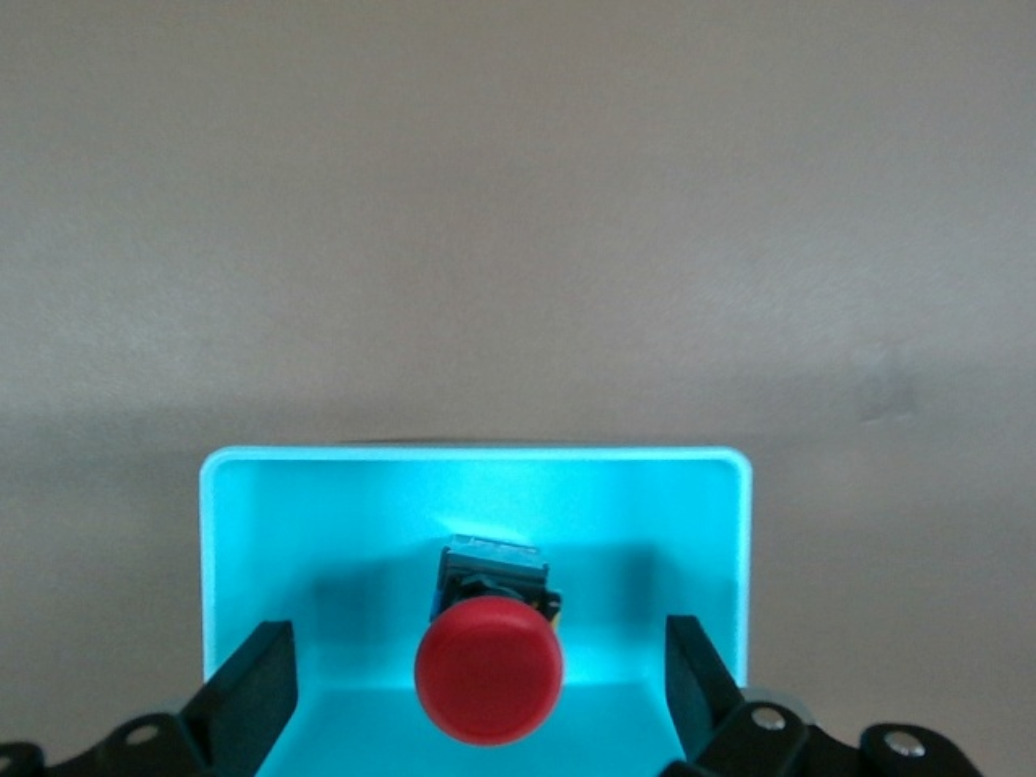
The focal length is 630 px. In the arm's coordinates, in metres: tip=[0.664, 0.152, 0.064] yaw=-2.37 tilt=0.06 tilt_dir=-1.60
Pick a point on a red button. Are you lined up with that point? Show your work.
Red button: at (488, 670)
Spot straight below the gripper: (483, 632)
Error right in the image ≈ 0.001 m
Error up in the image ≈ -0.006 m
Image right, in the arm's axes = (cos(yaw), sin(yaw)) = (cos(-2.37), sin(-2.37)) = (-0.717, -0.697)
Image up, in the arm's axes = (-sin(yaw), cos(yaw)) = (0.697, -0.717)
Move = error right * image right + error up * image up = 0.001 * (-0.717, -0.697) + (-0.006) * (0.697, -0.717) = (-0.005, 0.004) m
Target = tip + move = (0.664, 0.152) + (-0.005, 0.004) = (0.659, 0.156) m
Distance to move = sqrt((-0.005)^2 + 0.004^2) = 0.006 m
Lined up (within 0.02 m)? 0.006 < 0.02, so yes
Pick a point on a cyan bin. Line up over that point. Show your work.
Cyan bin: at (245, 536)
Spot straight below the gripper: (483, 632)
Error right in the image ≈ -0.068 m
Error up in the image ≈ 0.022 m
Image right, in the arm's axes = (cos(yaw), sin(yaw)) = (cos(-2.37), sin(-2.37)) = (-0.717, -0.697)
Image up, in the arm's axes = (-sin(yaw), cos(yaw)) = (0.697, -0.717)
Move = error right * image right + error up * image up = -0.068 * (-0.717, -0.697) + 0.022 * (0.697, -0.717) = (0.064, 0.032) m
Target = tip + move = (0.664, 0.152) + (0.064, 0.032) = (0.728, 0.184) m
Distance to move = sqrt(0.064^2 + 0.032^2) = 0.072 m
Lined up already (within 0.02 m)? 0.072 >= 0.02, so no
